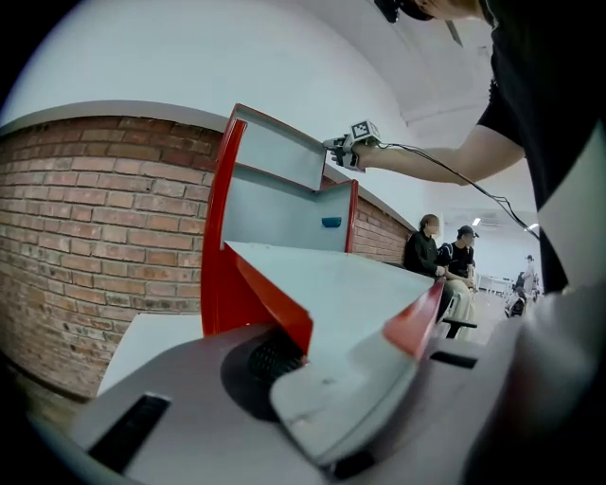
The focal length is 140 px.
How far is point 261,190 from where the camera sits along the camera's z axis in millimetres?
395

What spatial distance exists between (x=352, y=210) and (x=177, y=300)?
2.145ft

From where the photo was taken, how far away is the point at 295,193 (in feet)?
1.517

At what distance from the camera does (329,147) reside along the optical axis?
45.8 cm

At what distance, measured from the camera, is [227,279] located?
0.198 meters

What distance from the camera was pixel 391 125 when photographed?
103.1 cm

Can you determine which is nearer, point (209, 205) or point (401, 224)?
point (209, 205)

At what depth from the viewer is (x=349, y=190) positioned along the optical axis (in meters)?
0.374

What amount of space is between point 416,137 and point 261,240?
2.891 m

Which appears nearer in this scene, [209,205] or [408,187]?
[209,205]

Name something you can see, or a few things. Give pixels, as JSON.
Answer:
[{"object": "door", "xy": [331, 285]}]

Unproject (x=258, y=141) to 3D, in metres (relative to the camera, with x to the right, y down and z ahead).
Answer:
(-0.144, -0.321, 0.386)

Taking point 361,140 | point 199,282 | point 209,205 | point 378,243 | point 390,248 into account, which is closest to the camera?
point 209,205

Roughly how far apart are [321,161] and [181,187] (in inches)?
20.75

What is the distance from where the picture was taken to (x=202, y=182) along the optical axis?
42.5cm

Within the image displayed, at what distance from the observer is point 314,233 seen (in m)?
0.485

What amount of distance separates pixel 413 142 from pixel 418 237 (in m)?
1.385

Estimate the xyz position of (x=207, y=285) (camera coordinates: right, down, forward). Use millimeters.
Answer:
(-140, 62, 182)
